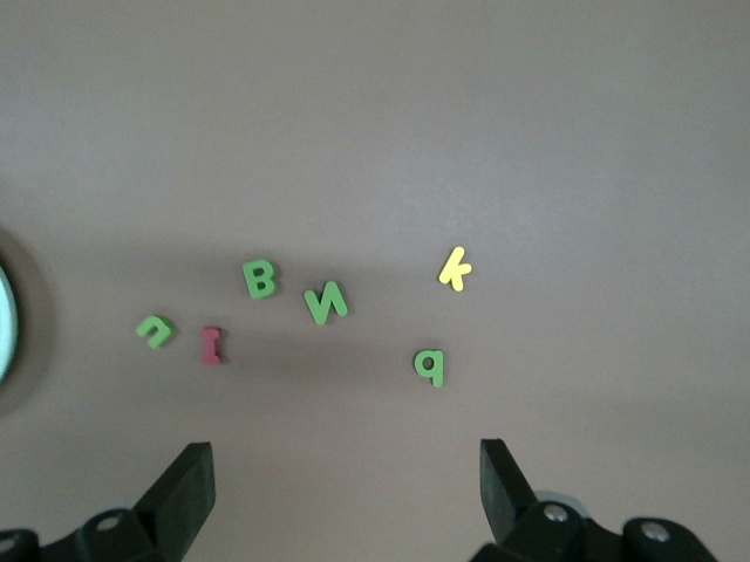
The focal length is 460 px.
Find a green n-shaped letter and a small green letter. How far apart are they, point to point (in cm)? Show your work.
Green n-shaped letter: pixel (332, 297), depth ≈ 38.7 cm
Small green letter: pixel (428, 362), depth ≈ 39.7 cm
Offset across the image ≈ 10.1 cm
Depth offset = 39.7 − 38.7 = 1.0 cm
Total distance = √(offset across the image² + depth offset²) = √(10.1² + 1.0²) = 10.1 cm
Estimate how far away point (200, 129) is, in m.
0.381
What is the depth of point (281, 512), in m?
0.414
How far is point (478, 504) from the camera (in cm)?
40.9
